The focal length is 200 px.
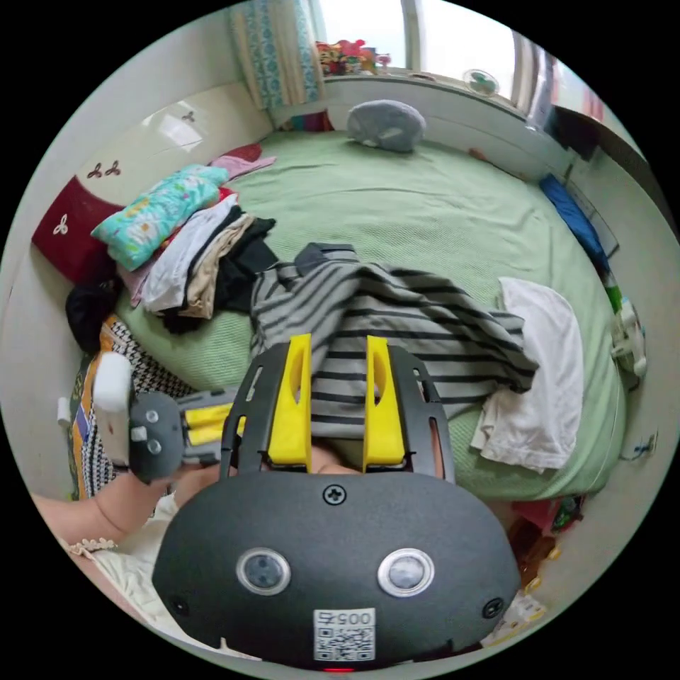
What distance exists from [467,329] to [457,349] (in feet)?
0.129

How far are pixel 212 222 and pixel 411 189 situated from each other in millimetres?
639

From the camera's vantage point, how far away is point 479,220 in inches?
17.92

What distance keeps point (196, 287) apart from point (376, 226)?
45.9cm

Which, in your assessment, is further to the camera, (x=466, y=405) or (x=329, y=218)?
(x=329, y=218)

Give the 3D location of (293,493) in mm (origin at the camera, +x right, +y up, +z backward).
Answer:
(-13, -41, -44)

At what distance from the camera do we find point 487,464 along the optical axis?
0.846ft

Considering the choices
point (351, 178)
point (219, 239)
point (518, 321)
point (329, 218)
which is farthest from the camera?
point (351, 178)

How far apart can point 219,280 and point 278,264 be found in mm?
154

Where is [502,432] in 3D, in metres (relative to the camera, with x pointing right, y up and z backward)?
(0.272, -0.151, -0.248)

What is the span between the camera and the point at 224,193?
0.635 meters

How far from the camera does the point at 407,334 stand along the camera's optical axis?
33.0 centimetres

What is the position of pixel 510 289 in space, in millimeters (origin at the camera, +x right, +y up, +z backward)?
(350, 111, -312)

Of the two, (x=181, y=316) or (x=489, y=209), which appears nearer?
(x=181, y=316)

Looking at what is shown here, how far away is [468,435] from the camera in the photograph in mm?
272

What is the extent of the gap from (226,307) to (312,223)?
0.313 meters

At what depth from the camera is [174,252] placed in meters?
0.364

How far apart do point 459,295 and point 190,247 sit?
1.938 feet

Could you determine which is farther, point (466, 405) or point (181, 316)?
point (181, 316)

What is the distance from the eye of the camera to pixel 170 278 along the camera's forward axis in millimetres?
337

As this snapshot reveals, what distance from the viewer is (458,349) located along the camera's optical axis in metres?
0.312

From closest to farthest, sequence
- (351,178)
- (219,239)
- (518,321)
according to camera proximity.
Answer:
(518,321)
(219,239)
(351,178)

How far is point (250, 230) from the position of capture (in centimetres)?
44.8
